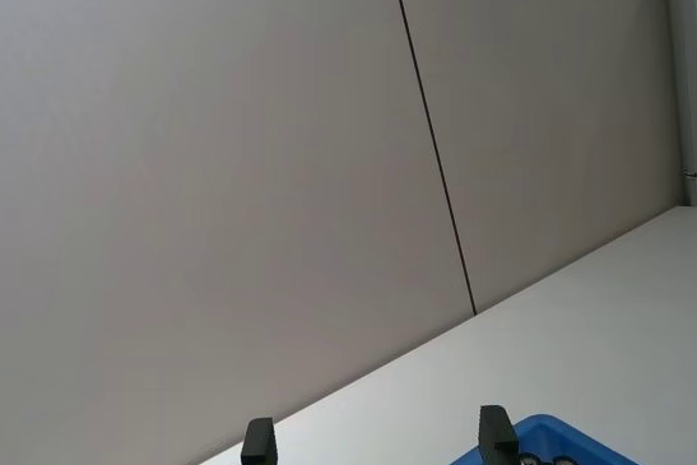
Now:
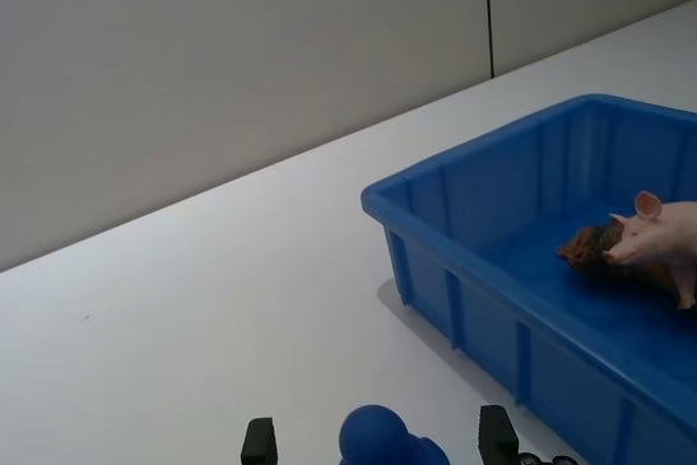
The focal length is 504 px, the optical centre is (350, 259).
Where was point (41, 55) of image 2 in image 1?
[56, 370]
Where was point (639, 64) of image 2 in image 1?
[607, 302]
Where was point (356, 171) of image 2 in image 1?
[343, 445]
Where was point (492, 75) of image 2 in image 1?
[474, 312]
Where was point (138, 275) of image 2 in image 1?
out of view
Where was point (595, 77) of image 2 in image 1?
[568, 318]
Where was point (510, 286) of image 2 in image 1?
out of view
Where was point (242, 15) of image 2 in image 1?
[235, 306]
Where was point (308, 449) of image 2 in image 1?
out of view
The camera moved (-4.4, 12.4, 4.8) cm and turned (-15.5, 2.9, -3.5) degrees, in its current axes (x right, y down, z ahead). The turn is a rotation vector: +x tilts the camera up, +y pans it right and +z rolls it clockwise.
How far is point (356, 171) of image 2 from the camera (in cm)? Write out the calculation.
In image 1: (343, 445)
Lens distortion: small
With the camera's turn undone = (343, 445) rotated by (15.5, -2.9, 3.5) degrees = (312, 300)
Shift in y = 300 - 171 = 129 px
Pixels from centre = 300 - 259 = 41 px
Depth = (focal length * move down - pixels from centre * move ahead) / shift = (504 * 12.4 - 41 * 4.8) / 129 = (6249.6 - 196.8) / 129 = 6052.8 / 129 = 46.9 cm
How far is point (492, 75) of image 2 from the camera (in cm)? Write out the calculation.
In image 1: (474, 312)
Lens distortion: small
With the camera's turn undone = (474, 312) rotated by (15.5, -2.9, 3.5) degrees = (449, 182)
Shift in y = 182 - 75 = 107 px
Pixels from centre = 182 - 259 = -77 px
Depth = (focal length * move down - pixels from centre * move ahead) / shift = (504 * 12.4 - (-77) * 4.8) / 107 = (6249.6 - (-369.6)) / 107 = 6619.2 / 107 = 61.9 cm
